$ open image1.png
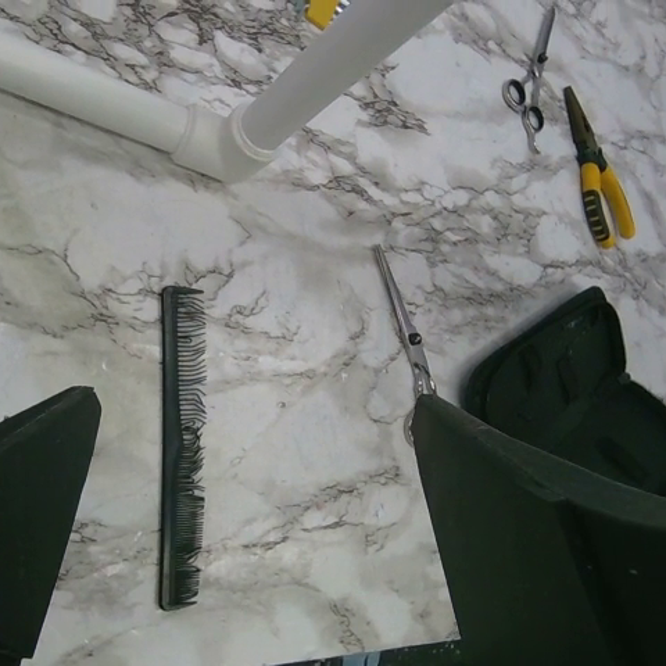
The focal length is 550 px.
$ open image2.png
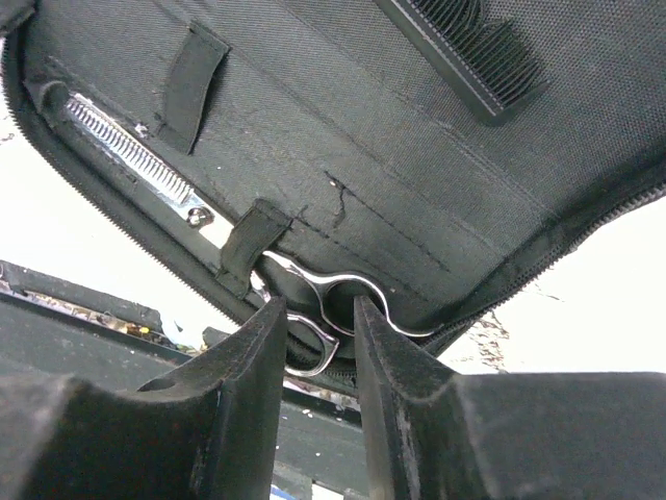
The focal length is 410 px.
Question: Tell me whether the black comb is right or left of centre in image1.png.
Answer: left

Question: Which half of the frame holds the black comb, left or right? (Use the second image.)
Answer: right

